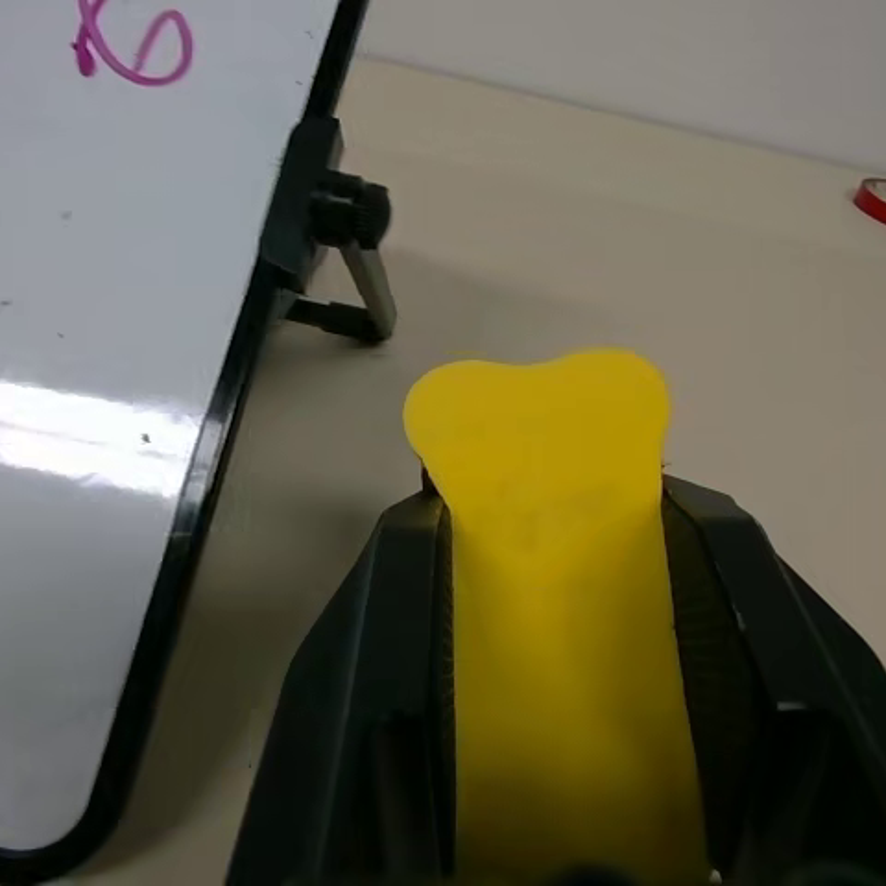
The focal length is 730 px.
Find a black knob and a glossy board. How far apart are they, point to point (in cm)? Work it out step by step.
Black knob: pixel (349, 207), depth ≈ 15.1 cm
Glossy board: pixel (87, 167), depth ≈ 14.6 cm
Offset in the image plane ≈ 5.3 cm
Depth offset = 15.1 − 14.6 = 0.5 cm
Total distance = √(offset in the image plane² + depth offset²) = √(5.3² + 0.5²) = 5.3 cm
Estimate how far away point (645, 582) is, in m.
0.089
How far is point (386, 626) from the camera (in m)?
0.068
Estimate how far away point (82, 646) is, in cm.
12.4
